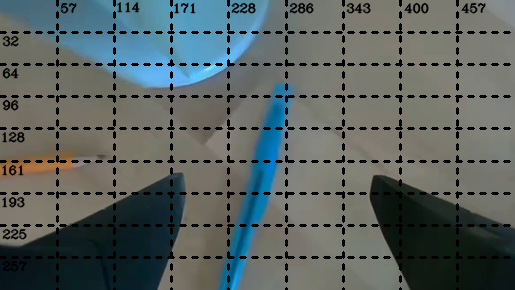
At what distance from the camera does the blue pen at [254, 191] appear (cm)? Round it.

About 14 centimetres

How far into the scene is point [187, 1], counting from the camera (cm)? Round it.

About 13 centimetres

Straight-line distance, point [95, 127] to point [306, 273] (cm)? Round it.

About 13 centimetres

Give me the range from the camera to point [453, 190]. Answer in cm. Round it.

About 13 centimetres

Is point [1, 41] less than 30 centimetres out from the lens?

Yes

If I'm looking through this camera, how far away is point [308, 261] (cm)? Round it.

About 14 centimetres

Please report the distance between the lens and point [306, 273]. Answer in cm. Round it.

About 14 centimetres

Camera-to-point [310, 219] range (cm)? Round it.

About 14 centimetres

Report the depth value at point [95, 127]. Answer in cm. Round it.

About 15 centimetres

